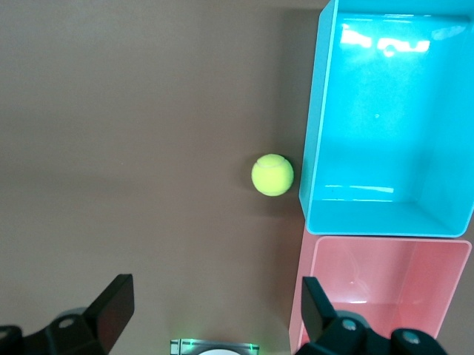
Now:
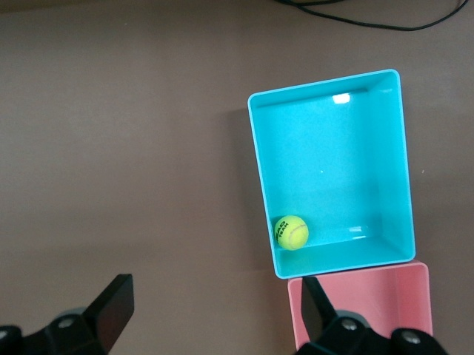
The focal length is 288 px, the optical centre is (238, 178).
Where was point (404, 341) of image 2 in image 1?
on the gripper
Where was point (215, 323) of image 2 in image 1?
[208, 267]
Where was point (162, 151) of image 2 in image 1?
[183, 43]
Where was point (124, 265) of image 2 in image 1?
[108, 185]
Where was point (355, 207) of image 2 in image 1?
[400, 166]
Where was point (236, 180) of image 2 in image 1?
[272, 105]
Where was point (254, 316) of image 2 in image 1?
[253, 265]
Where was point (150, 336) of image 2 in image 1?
[129, 270]
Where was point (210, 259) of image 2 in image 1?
[218, 196]
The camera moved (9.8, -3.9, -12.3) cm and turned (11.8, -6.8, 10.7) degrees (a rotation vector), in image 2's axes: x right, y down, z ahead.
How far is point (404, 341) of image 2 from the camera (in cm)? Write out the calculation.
Match in image 1: it moves with the camera, so can't triangulate
Depth ≈ 9.4 cm
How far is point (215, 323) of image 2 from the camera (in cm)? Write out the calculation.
Match in image 1: (208, 267)
Lens distortion: small
Without the rotation = (208, 267) rotated by (-11.8, 6.8, -10.7) degrees = (265, 338)
Disparity in x = 265 - 215 = 50 px
Pixels from centre = 265 - 238 = 27 px
Depth = (focal length × move right - pixels from centre × move ahead) / disparity = (288 × 9.8 - 27 × (-12.3)) / 50 = (2822.4 - (-332.1)) / 50 = 3154.5 / 50 = 63.1 cm
